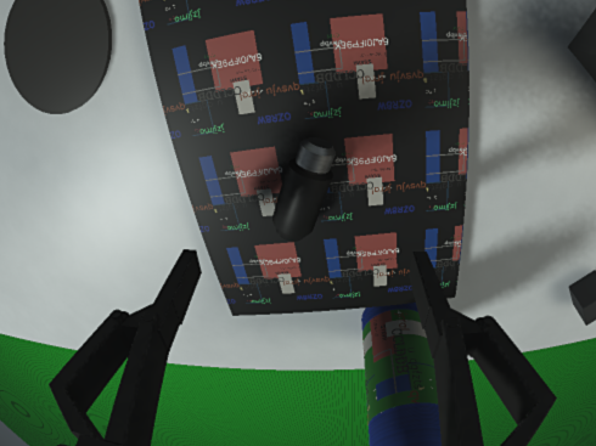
<question>Along the viewing direction, how far away is the book at (327, 72) (cm)?</question>
<answer>About 16 cm.</answer>
<question>What distance separates the cube at (591, 297) from the camera (cm)?</question>
<answer>About 21 cm.</answer>
<question>Tell me the distance from the camera to the bottle at (400, 388). Measure in cm.</question>
<answer>About 18 cm.</answer>
<question>depth of the coaster at (57, 41)
Measure in cm.</question>
<answer>About 17 cm.</answer>
